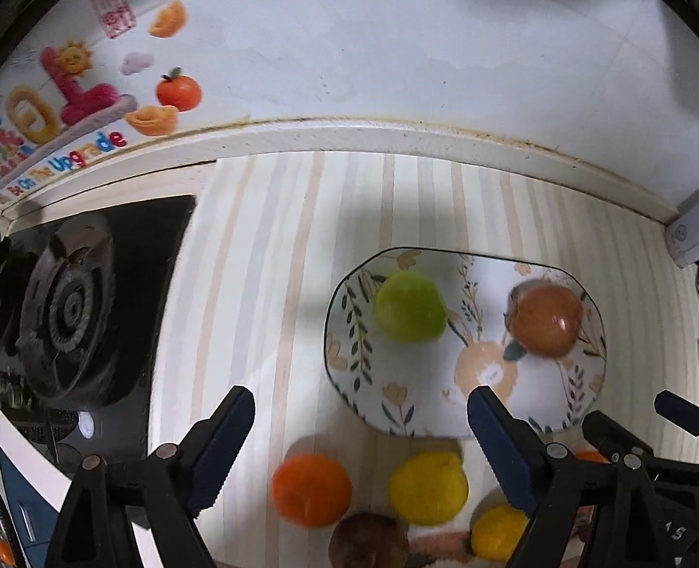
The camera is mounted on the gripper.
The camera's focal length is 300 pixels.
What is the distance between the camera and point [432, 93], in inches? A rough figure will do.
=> 10
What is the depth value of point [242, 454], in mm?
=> 227
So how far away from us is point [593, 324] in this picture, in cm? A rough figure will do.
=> 23
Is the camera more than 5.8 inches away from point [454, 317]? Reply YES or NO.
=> YES
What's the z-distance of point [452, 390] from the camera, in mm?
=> 232
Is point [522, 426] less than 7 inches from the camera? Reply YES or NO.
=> YES
